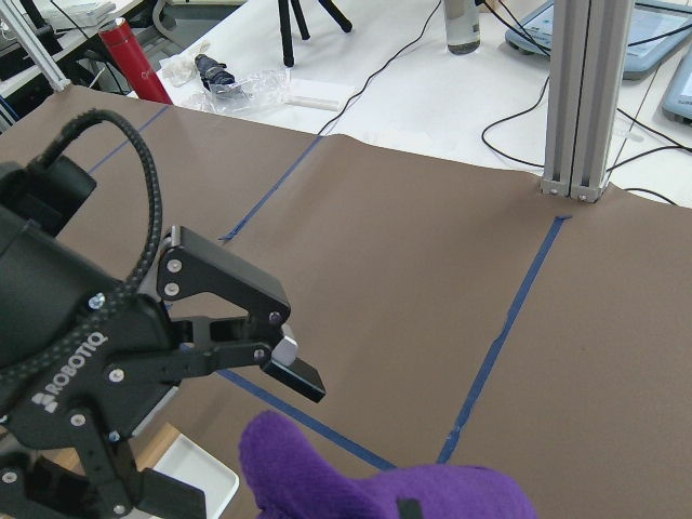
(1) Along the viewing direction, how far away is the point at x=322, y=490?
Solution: Roughly 17.0 centimetres.
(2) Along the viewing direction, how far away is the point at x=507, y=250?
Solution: Roughly 58.2 centimetres.
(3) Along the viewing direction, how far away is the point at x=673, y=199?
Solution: Roughly 68.9 centimetres.
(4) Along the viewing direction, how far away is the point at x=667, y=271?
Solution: Roughly 51.2 centimetres.
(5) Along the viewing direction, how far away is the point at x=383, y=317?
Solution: Roughly 56.6 centimetres.
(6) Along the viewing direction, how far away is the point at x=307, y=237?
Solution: Roughly 68.0 centimetres.
